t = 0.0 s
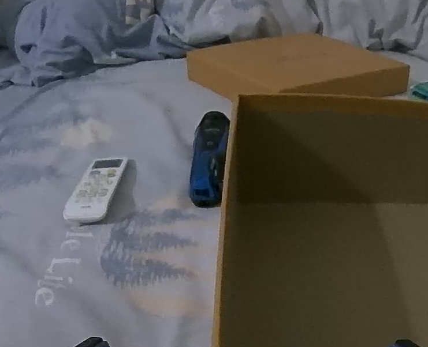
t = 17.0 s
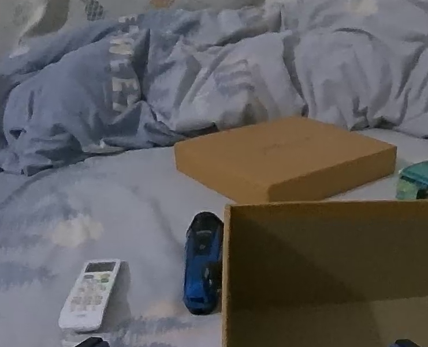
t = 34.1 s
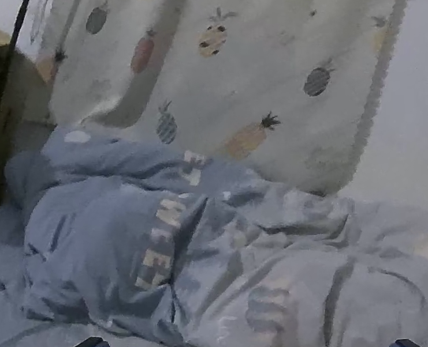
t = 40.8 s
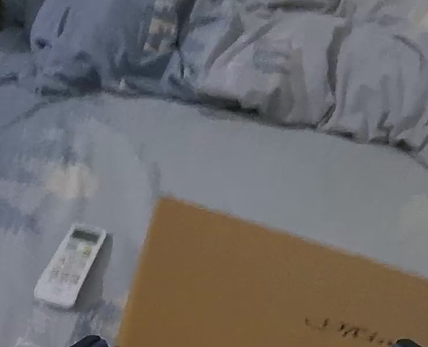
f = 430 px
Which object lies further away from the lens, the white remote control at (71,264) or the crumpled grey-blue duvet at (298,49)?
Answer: The crumpled grey-blue duvet
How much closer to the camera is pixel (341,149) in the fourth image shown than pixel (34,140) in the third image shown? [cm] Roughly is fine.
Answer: 60 cm
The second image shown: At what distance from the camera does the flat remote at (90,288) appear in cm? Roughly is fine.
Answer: 44 cm
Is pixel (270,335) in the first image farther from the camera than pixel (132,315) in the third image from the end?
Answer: No
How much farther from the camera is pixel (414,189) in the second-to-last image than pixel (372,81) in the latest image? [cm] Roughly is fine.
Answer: 31 cm
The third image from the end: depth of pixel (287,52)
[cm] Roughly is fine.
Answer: 99 cm
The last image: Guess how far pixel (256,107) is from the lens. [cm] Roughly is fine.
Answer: 84 cm
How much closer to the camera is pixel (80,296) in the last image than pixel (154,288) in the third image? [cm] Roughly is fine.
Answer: 41 cm
